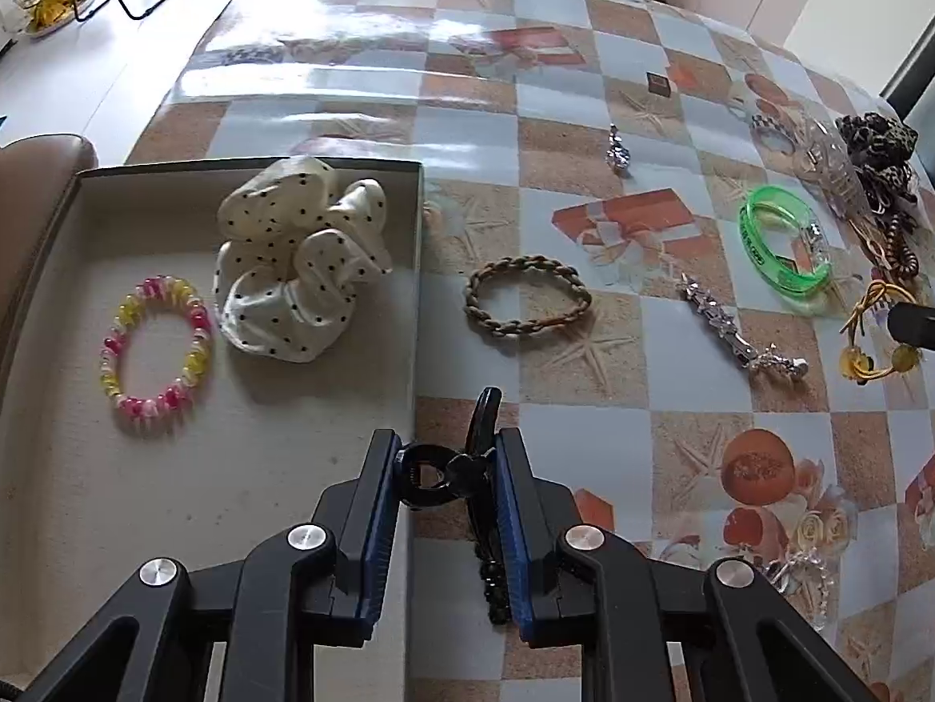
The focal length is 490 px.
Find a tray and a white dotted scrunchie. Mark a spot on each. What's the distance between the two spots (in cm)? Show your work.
Tray: pixel (84, 497), depth ≈ 18.1 cm
White dotted scrunchie: pixel (302, 241), depth ≈ 21.0 cm
Gap across the image ≈ 16.6 cm
Depth gap = 21.0 - 18.1 = 2.9 cm
Straight-line distance = √(gap across the image² + depth gap²) = √(16.6² + 2.9²) = 16.9 cm
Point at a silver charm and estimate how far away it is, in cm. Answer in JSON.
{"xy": [755, 360], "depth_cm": 24.1}
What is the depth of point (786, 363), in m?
0.232
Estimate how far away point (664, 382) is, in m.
0.234
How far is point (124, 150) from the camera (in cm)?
101.6
